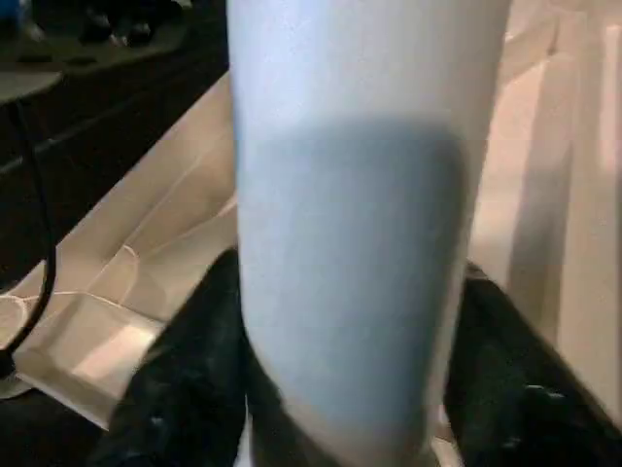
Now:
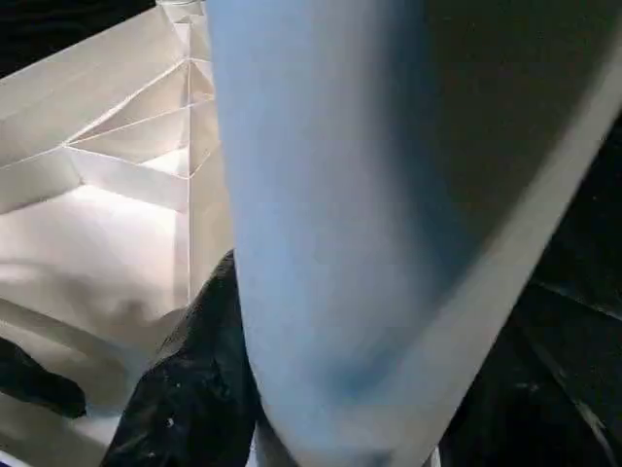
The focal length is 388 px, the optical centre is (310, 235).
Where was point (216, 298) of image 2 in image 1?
on the gripper
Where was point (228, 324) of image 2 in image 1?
on the gripper
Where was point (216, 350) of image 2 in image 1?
on the gripper
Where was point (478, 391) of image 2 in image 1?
on the gripper
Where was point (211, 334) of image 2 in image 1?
on the gripper
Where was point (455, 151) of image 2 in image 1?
out of view
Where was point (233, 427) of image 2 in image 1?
on the gripper
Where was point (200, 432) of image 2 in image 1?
on the gripper
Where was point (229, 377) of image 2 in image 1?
on the gripper
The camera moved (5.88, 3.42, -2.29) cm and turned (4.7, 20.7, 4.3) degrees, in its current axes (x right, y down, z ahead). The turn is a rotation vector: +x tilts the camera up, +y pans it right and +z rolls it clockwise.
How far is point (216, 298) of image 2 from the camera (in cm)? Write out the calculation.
Match in image 1: it moves with the camera, so can't triangulate
Estimated depth ~ 7.7 cm
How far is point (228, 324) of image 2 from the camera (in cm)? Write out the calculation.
Match in image 1: it moves with the camera, so can't triangulate
Estimated depth ~ 7.3 cm
